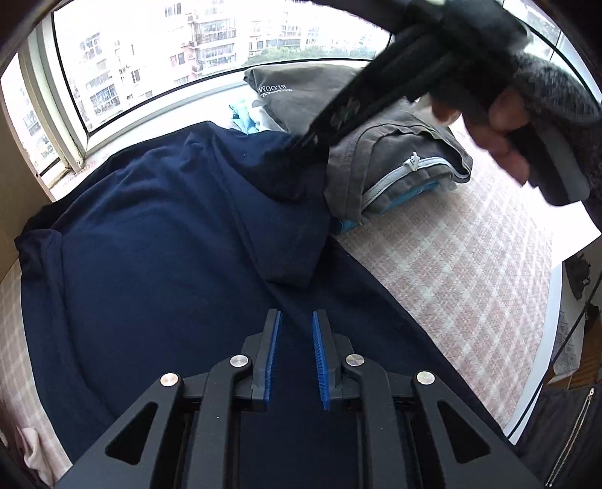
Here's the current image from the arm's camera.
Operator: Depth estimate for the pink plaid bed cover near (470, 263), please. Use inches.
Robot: ~8.9 inches
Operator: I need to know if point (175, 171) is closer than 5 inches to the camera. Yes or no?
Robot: no
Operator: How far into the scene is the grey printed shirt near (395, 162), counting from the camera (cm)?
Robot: ~20.5 centimeters
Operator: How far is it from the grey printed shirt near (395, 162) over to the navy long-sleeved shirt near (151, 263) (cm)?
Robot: ~25.2 centimeters
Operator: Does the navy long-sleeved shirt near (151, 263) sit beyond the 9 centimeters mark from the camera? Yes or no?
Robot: yes
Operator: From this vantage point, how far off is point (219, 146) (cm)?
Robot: ~23.6 centimeters
